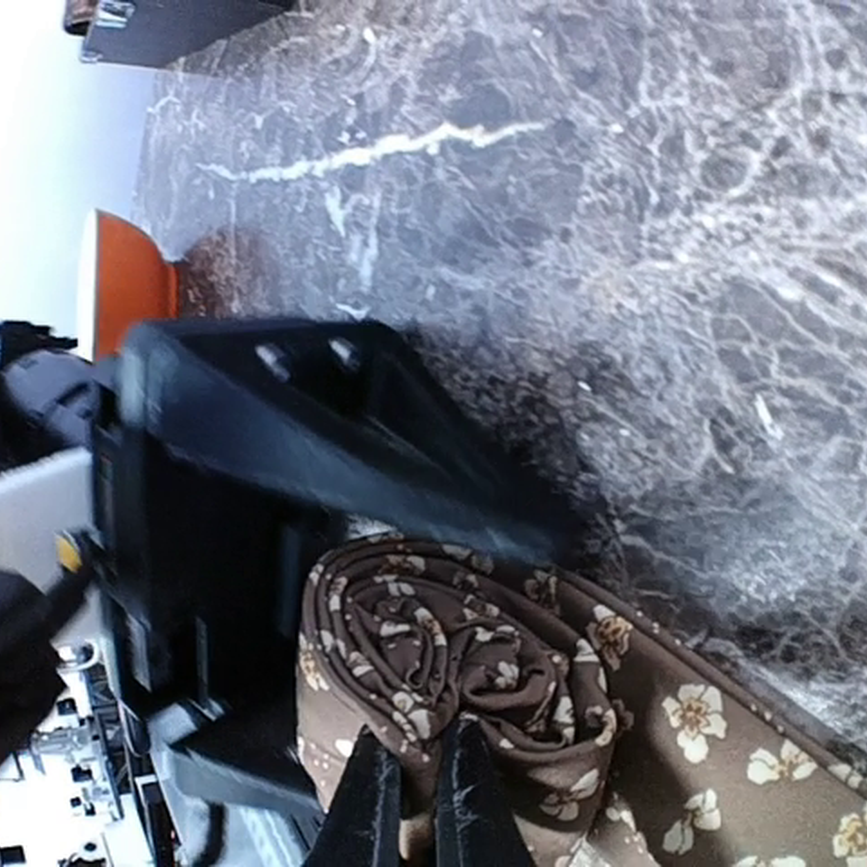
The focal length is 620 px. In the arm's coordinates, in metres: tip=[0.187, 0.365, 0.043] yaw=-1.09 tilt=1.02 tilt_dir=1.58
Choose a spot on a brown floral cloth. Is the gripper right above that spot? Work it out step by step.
Brown floral cloth: pixel (634, 757)
Where the gripper would land: (554, 695)
Gap right in the image ≈ 0.026 m
Gap up in the image ≈ 0.000 m
Image right, in the arm's axes = (cos(yaw), sin(yaw)) = (cos(-1.09), sin(-1.09)) = (0.462, -0.887)
Image up, in the arm's axes = (-sin(yaw), cos(yaw)) = (0.887, 0.462)
Move = gap right * image right + gap up * image up = 0.026 * (0.462, -0.887) + 0.000 * (0.887, 0.462) = (0.012, -0.023) m
Goal = tip + move = (0.187, 0.365) + (0.012, -0.023) = (0.199, 0.342) m
Distance to move = sqrt(0.012^2 + (-0.023)^2) = 0.026 m
Lined up (within 0.02 m)? 0.026 >= 0.02, so no
